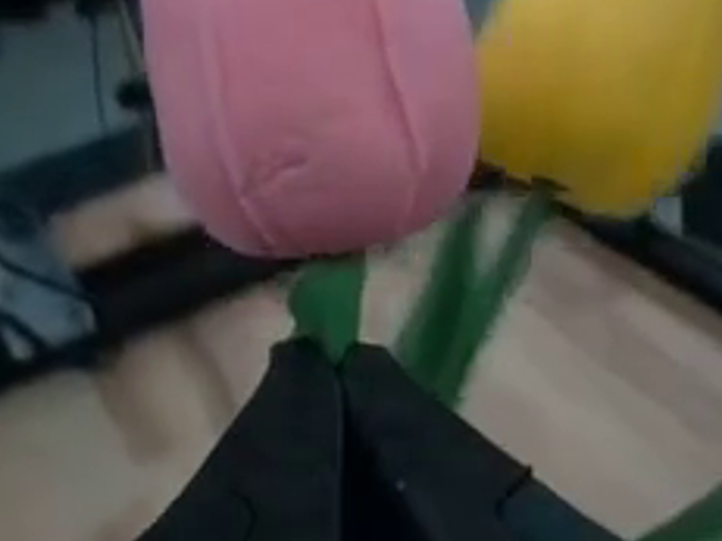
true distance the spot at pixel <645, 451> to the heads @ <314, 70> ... 40.9 centimetres.
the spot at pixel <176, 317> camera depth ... 59.5 centimetres.
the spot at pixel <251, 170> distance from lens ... 9.3 centimetres.
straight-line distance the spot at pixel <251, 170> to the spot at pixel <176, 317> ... 51.3 centimetres.
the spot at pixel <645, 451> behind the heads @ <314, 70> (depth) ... 37.7 centimetres.
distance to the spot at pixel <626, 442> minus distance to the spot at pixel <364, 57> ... 38.1 centimetres.
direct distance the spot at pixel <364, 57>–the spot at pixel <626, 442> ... 40.9 centimetres.
